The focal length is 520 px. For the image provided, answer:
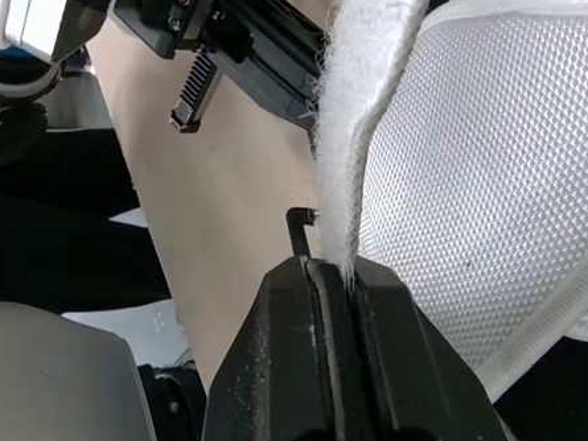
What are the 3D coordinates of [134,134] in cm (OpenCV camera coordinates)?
(-11.8, -6.4, 37.3)

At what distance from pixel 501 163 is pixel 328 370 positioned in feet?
0.25

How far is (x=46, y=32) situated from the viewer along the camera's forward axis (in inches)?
5.91

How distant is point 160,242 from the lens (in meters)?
0.35

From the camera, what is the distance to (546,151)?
11.1 cm

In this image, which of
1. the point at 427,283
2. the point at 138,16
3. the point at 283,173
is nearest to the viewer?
the point at 427,283

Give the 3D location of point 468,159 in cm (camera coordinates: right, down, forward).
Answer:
(4.2, -1.5, 12.5)

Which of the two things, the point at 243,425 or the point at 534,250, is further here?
the point at 534,250

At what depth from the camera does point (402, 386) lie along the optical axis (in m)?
0.06

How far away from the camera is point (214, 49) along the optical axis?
0.624ft

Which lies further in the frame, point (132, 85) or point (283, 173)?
point (132, 85)

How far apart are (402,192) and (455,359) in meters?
0.08

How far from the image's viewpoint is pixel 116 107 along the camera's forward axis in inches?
15.62

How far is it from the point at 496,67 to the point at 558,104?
0.02 metres

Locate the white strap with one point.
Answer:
[373,60]

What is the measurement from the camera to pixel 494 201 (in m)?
0.12

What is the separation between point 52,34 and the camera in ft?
0.49

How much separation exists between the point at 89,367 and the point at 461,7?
287mm
